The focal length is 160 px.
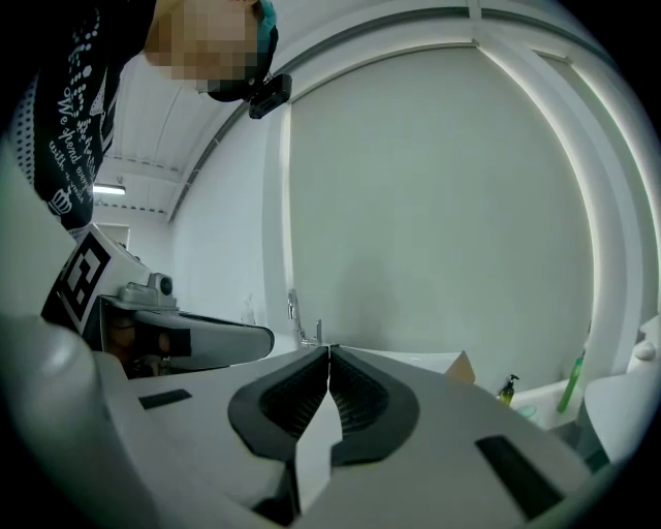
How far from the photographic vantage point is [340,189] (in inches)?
28.37

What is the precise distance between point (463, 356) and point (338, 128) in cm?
113.4

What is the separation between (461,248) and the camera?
0.487 metres

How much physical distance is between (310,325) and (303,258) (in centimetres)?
36.3

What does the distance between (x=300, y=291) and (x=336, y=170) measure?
26.31 inches

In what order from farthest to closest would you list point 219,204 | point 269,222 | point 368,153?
point 219,204
point 269,222
point 368,153

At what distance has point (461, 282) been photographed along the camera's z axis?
48.9 cm

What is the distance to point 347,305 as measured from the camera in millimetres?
709

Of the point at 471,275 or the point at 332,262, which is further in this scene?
the point at 332,262

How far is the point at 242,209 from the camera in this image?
820 mm

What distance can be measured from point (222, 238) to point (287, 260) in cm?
53.1

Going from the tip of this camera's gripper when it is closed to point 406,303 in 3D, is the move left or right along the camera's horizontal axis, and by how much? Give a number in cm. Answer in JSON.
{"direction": "right", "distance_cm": 31.4}

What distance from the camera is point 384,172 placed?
617mm

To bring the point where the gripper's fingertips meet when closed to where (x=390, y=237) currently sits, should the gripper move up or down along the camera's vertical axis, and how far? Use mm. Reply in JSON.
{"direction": "up", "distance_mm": 174}

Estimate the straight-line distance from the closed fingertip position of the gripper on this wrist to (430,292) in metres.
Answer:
0.594

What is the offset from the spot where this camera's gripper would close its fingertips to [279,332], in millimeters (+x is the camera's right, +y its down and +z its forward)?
(-260, 288, 643)

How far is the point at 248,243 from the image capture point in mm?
774

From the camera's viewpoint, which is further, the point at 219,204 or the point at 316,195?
the point at 219,204

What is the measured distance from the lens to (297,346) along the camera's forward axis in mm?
506

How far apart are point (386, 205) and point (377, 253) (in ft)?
0.700

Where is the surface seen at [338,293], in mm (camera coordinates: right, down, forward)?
(34, 132, 729)

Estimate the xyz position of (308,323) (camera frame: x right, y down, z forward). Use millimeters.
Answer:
(-123, 312, 809)

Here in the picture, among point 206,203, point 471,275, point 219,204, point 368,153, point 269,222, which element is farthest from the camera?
point 206,203

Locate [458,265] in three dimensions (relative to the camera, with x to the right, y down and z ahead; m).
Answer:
(0.480, -0.005, 0.494)

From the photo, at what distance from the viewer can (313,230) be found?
79.2cm

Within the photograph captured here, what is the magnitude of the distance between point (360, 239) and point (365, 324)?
1.268 ft
